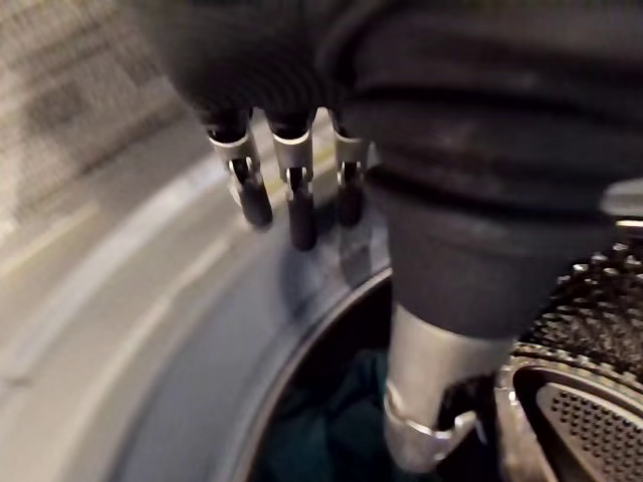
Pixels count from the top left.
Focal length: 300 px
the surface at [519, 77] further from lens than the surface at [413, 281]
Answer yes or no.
No

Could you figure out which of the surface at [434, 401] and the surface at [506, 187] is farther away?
The surface at [434, 401]

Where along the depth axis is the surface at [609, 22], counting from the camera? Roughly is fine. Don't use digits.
Three centimetres

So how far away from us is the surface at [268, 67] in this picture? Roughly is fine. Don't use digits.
Five centimetres

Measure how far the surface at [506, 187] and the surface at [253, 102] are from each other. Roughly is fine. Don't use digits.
Five centimetres

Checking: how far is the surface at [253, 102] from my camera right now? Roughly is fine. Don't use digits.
Seven centimetres

